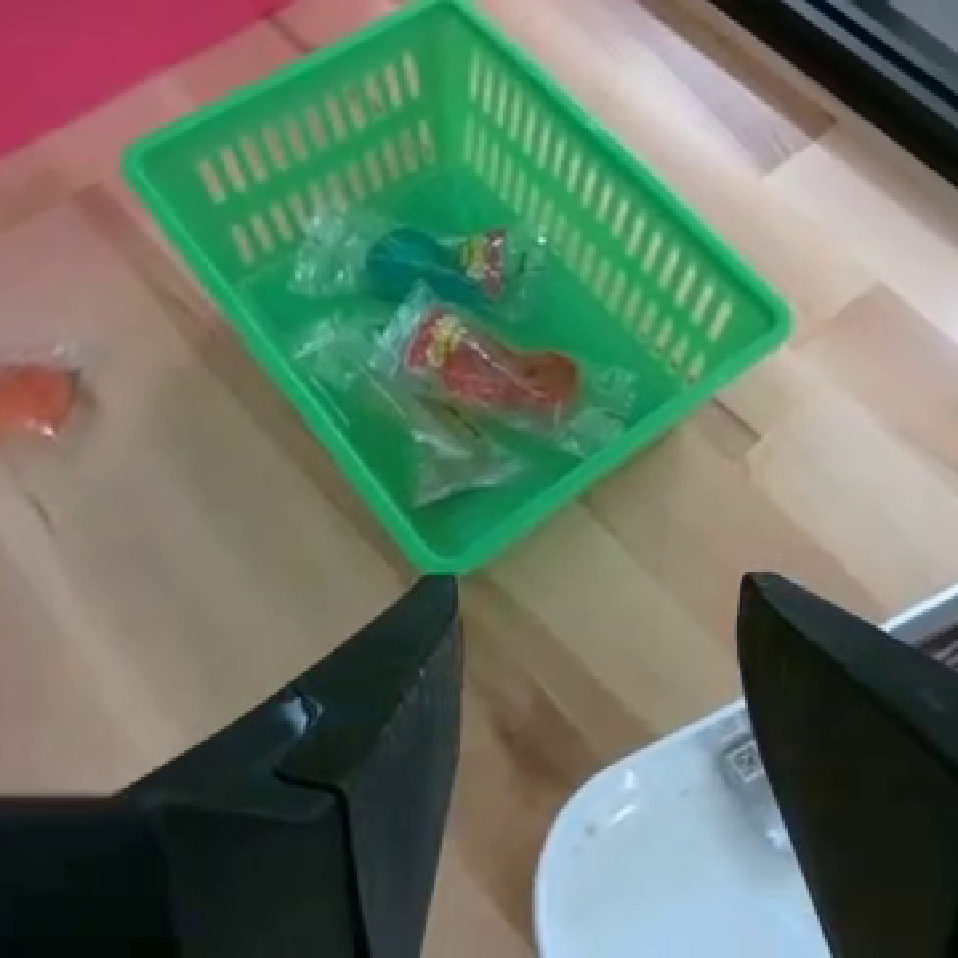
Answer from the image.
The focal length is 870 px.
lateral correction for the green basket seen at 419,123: Left.
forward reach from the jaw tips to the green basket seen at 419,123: 0.21 m.
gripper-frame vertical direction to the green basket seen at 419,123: Up.
